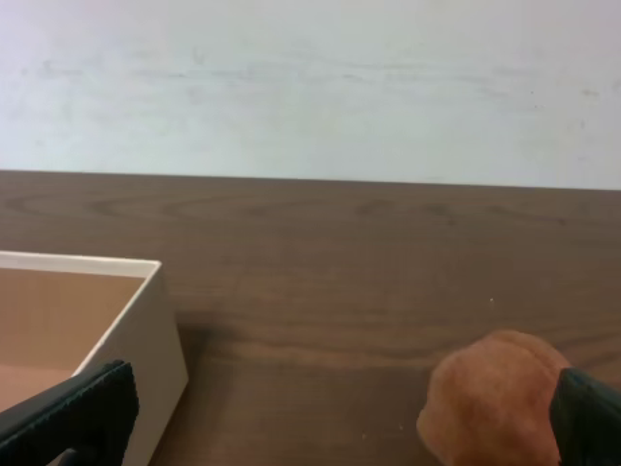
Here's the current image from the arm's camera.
If the end effector should aim straight at the brown plush at (485, 433), what in-plane move is needed? I need it in millimetres. No need to be exact. Just the number. Count left and down as positive.
(-71, +99)
How far must the end effector move forward until its tips are level with the brown plush at (485, 433)? I need it in millimetres. No need to be exact. Just the number.
80
